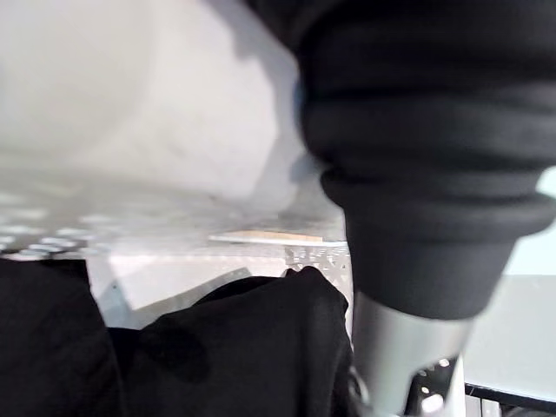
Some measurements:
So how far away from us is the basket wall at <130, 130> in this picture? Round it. about 4 centimeters
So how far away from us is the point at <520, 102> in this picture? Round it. about 4 centimeters
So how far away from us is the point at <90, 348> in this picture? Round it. about 11 centimeters
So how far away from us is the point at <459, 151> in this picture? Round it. about 4 centimeters
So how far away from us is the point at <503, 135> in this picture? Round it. about 4 centimeters
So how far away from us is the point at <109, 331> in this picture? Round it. about 13 centimeters
